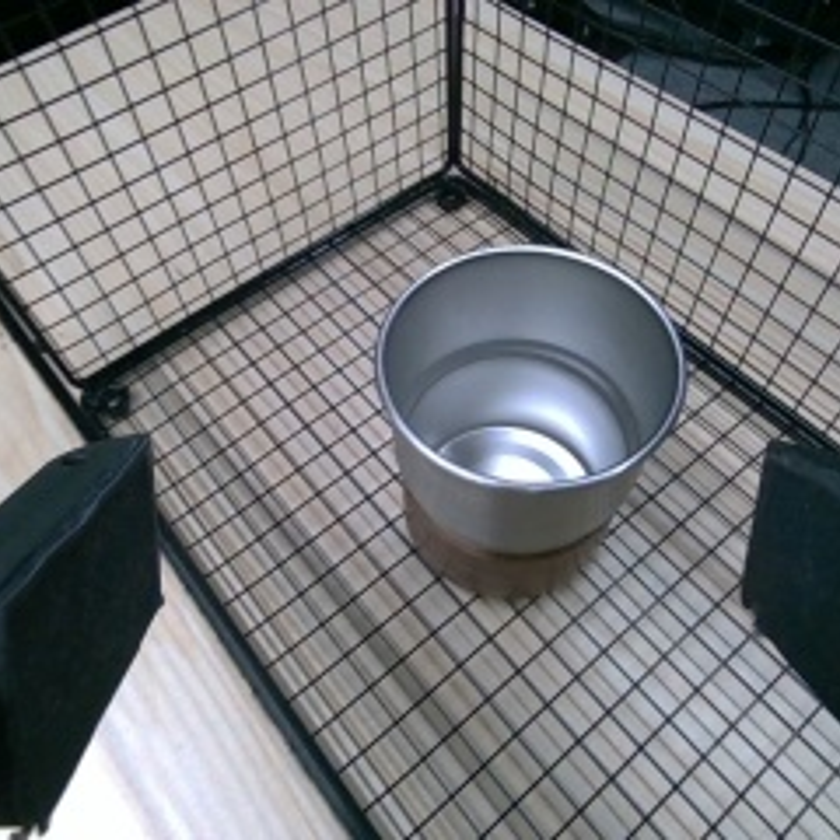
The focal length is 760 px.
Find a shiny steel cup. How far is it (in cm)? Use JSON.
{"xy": [530, 348], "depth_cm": 24.5}
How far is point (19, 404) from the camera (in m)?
0.313
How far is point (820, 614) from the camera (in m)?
0.080
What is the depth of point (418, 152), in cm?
37.9
